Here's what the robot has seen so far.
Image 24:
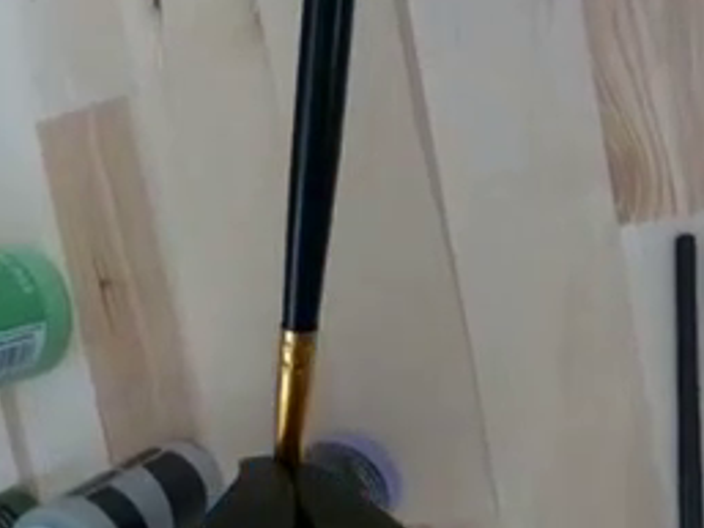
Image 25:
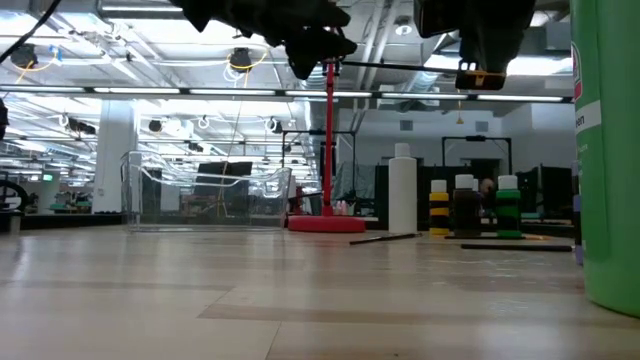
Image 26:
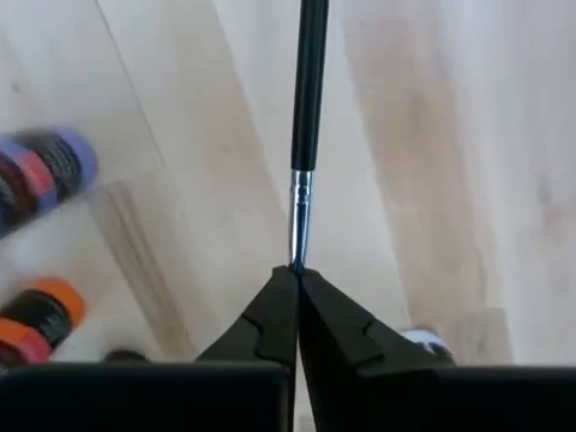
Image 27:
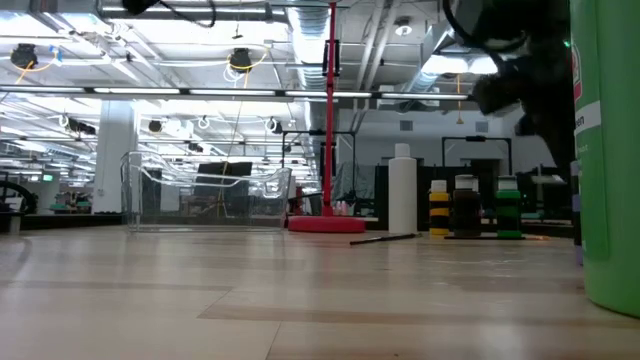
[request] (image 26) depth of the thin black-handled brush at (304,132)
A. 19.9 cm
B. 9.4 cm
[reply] B. 9.4 cm
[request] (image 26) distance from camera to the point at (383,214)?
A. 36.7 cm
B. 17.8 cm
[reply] B. 17.8 cm
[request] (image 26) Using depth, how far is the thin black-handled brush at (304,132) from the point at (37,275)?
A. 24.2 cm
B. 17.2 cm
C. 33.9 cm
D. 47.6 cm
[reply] B. 17.2 cm
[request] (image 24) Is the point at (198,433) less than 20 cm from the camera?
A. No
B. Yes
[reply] A. No
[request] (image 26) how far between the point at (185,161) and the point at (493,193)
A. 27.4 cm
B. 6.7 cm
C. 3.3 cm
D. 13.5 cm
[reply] D. 13.5 cm
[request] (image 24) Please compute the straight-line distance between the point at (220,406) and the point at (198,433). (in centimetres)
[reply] 1.4 cm
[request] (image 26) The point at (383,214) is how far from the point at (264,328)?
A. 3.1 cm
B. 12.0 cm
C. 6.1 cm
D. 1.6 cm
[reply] B. 12.0 cm
